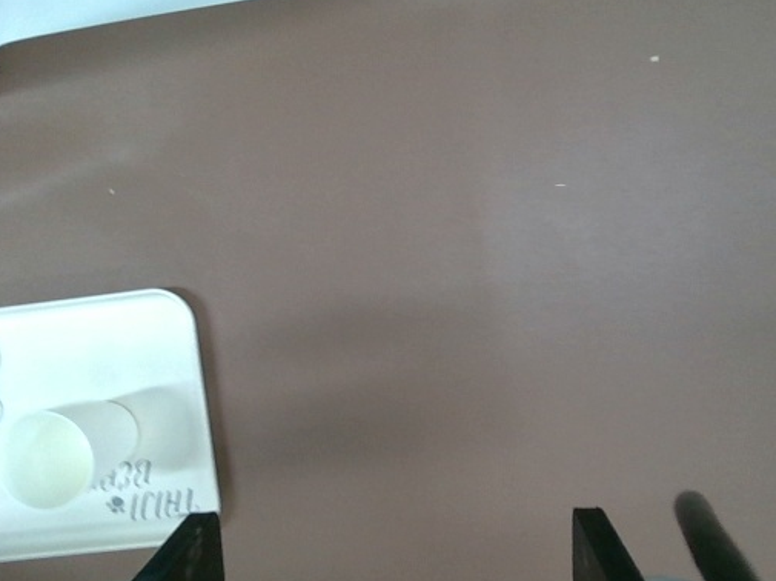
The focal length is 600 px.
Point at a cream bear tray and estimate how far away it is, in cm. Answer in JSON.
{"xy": [126, 349], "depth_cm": 51.4}
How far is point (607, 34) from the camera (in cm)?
48.4
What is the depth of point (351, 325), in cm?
50.5
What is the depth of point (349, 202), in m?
0.501
